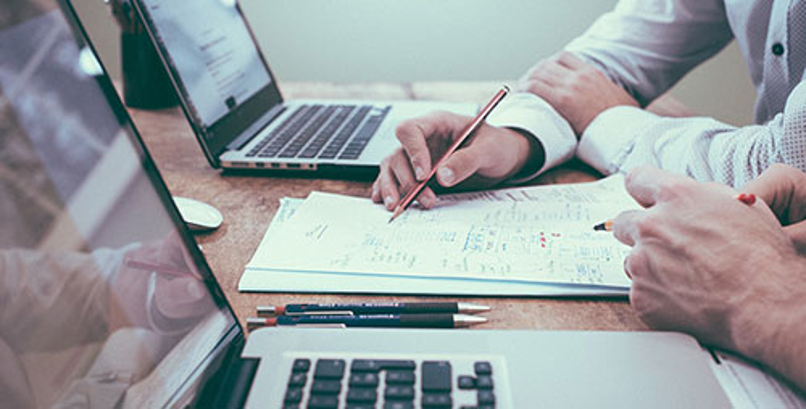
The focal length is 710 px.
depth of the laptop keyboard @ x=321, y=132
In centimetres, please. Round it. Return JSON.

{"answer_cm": 65}

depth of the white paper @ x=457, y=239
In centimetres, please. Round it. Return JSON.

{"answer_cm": 46}

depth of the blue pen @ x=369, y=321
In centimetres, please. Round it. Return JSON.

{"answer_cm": 39}

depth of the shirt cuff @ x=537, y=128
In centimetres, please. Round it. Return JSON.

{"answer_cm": 59}

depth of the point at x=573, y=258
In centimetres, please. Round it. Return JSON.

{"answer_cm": 44}

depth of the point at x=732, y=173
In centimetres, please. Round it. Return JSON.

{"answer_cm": 51}

